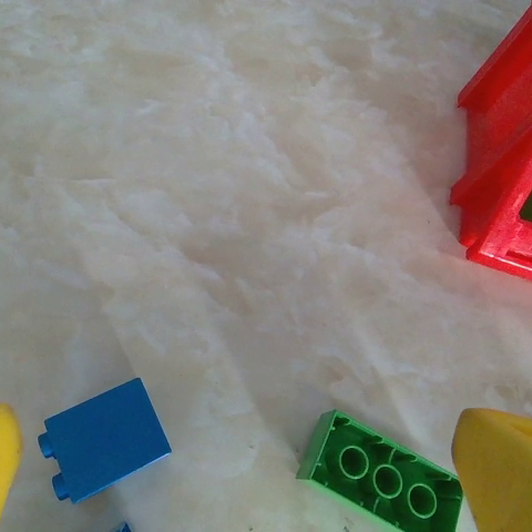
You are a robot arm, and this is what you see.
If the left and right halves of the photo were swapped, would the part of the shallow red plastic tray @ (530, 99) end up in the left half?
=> Yes
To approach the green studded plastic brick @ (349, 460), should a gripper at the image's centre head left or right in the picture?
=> Right
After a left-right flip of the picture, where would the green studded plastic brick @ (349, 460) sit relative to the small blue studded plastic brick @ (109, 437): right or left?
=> Left
